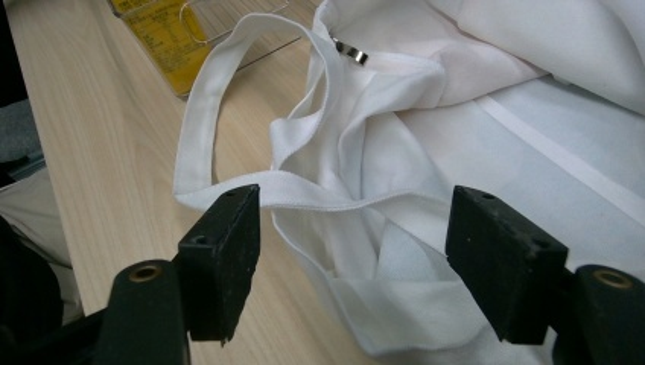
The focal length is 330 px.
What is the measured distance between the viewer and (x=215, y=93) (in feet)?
0.844

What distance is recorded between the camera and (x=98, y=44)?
13.18 inches

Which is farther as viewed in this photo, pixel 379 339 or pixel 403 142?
pixel 403 142

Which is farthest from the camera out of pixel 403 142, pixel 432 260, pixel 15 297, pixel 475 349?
pixel 15 297

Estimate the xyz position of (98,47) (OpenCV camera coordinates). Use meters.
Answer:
(-0.227, -0.138, 0.333)

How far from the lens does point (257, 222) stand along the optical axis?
95 mm

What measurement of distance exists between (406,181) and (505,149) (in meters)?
0.072

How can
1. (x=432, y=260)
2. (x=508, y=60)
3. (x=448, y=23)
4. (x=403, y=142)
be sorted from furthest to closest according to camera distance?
(x=448, y=23)
(x=508, y=60)
(x=403, y=142)
(x=432, y=260)

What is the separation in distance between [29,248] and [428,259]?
39.4 centimetres

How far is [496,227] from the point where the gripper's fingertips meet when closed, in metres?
0.048

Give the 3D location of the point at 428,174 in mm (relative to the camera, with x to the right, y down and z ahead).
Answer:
(57, -5, 177)

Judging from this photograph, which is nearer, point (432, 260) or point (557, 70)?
point (432, 260)

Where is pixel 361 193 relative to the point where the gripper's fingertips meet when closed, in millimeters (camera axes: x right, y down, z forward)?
(15, -2, 87)

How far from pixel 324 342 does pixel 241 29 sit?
21.4 cm

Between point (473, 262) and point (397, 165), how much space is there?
11.6 centimetres

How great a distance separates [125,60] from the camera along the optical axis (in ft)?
1.033

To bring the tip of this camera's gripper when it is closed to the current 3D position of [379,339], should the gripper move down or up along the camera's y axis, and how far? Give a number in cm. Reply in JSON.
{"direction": "down", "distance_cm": 5.1}

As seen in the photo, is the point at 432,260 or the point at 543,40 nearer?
the point at 432,260

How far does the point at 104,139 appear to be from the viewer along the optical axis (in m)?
0.264

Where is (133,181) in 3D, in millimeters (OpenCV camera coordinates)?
(-136, -1, 238)

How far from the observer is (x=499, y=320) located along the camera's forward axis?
74 mm

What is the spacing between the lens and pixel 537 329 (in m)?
0.069

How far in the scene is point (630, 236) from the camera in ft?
0.546

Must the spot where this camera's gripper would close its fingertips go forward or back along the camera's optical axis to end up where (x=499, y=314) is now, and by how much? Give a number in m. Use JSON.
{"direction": "back", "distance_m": 0.038}

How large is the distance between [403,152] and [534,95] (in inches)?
4.32

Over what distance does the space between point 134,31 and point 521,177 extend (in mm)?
261

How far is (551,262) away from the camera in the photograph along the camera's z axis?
6.5 centimetres
